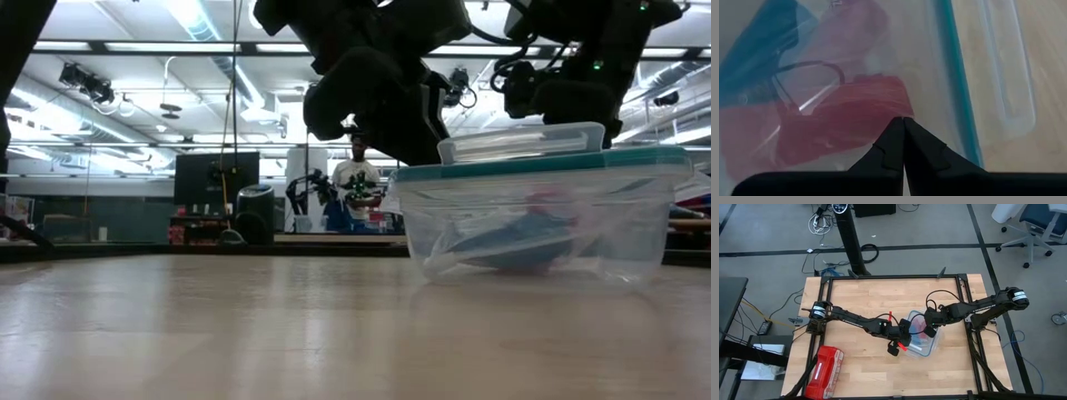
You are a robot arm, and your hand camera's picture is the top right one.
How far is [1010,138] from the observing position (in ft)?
0.53

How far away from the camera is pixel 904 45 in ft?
0.47

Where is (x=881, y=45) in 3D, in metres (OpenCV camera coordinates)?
(-0.008, -0.036, 0.142)

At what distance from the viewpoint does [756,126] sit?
0.460 ft

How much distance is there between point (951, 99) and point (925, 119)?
2.3 centimetres

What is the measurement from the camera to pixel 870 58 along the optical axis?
14.1 centimetres

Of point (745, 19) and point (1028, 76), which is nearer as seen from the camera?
point (745, 19)

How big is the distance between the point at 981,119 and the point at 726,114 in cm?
18.3

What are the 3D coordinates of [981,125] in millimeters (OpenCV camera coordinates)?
(65, 20, 160)

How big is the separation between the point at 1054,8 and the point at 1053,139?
0.320 feet

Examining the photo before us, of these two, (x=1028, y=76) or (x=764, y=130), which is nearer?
(x=764, y=130)

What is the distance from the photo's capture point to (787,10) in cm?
13.9

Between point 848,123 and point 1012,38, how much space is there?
5.28 inches

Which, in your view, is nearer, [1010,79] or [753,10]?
[753,10]

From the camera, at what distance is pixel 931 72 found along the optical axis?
0.15 m

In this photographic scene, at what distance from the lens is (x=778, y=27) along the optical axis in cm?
13.9

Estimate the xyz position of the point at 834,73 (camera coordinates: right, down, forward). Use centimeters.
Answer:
(-3.9, -1.6, 13.8)

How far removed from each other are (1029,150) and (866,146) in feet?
0.40

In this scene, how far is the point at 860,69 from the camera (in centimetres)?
14.0

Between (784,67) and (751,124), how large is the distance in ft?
0.15

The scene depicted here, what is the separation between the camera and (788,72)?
138mm
